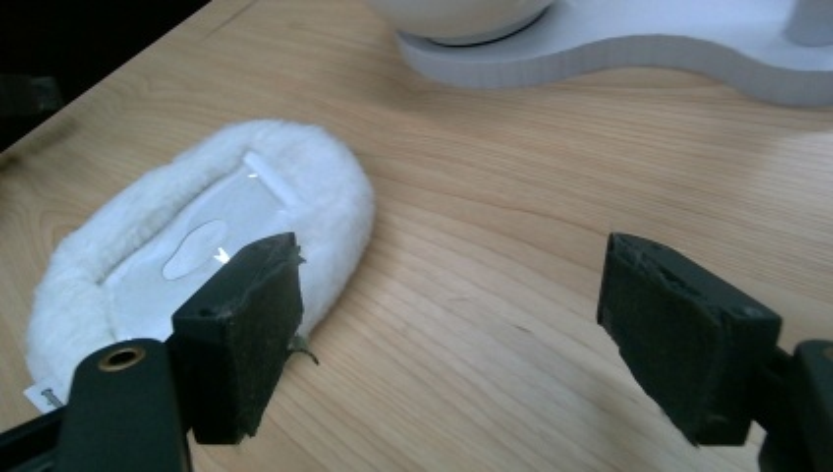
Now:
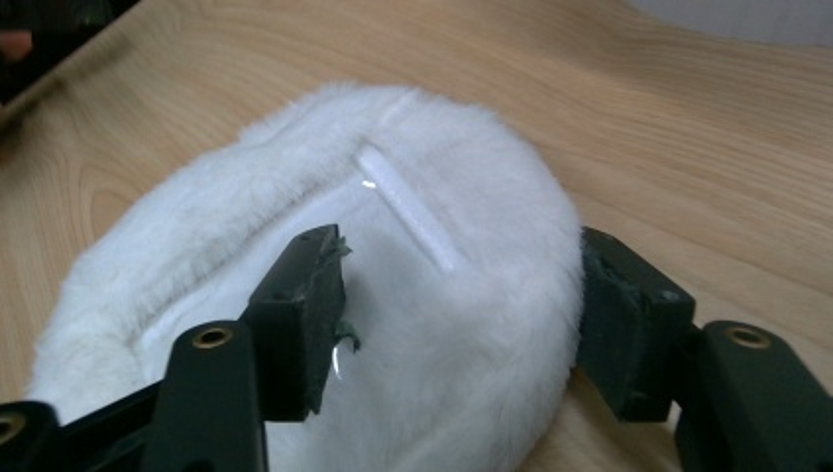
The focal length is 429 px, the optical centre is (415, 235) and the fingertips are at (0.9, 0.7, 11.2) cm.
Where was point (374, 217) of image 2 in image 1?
[251, 191]
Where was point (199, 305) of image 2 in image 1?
[143, 260]
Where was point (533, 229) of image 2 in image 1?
[336, 180]
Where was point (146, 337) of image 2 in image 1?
[108, 280]
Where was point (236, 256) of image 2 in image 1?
[168, 224]
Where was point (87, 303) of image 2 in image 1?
[68, 262]
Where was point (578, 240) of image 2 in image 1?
[361, 185]
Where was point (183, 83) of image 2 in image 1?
[125, 146]
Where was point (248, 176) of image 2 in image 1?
[175, 173]
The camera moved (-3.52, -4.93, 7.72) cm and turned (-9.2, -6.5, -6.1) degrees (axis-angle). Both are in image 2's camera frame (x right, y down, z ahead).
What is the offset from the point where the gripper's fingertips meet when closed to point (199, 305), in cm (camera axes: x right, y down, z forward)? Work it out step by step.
Same point in image 1: (143, 260)
Lens distortion: small
With the camera's turn undone = (143, 260) rotated by (9.2, 6.5, 6.1) degrees = (207, 166)
Parallax in y = 166 − 305 = -139 px
Pixels from centre = 166 − 235 = -69 px
Depth = (focal length × move down − pixels from centre × move ahead) / parallax = (429 × (-4.93) − (-69) × 7.72) / (-139) = (-2114.97 − (-532.68)) / (-139) = -1582.29 / (-139) = 11.4 cm
Right of the camera = (x − centre x) × depth / focal length = (199 − 415) × 11.4 / 429 = -5.7 cm
Down from the camera = (y − centre y) × depth / focal length = (305 − 235) × 11.4 / 429 = 1.9 cm
Offset = (right, down, depth) − fingertips = (-5.7, 1.9, 11.4) − (0.9, 0.7, 11.2) = (-6.6, 1.2, 0.2) cm
Between the fingers? no
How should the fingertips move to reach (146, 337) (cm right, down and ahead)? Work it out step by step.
Same point in image 1: (108, 280)
Lens distortion: small
With the camera's turn undone = (108, 280) rotated by (9.2, 6.5, 6.1) degrees = (177, 182)
Parallax in y = 182 − 337 = -155 px
Pixels from centre = 182 − 235 = -53 px
Depth = (focal length × move down − pixels from centre × move ahead) / parallax = (429 × (-4.93) − (-53) × 7.72) / (-155) = (-2114.97 − (-409.16)) / (-155) = -1705.81 / (-155) = 11.0 cm
Right of the camera = (x − centre x) × depth / focal length = (146 − 415) × 11.0 / 429 = -6.9 cm
Down from the camera = (y − centre y) × depth / focal length = (337 − 235) × 11.0 / 429 = 2.6 cm
Offset = (right, down, depth) − fingertips = (-6.9, 2.6, 11.0) − (0.9, 0.7, 11.2) = (-7.8, 1.9, -0.2) cm
Between the fingers? no
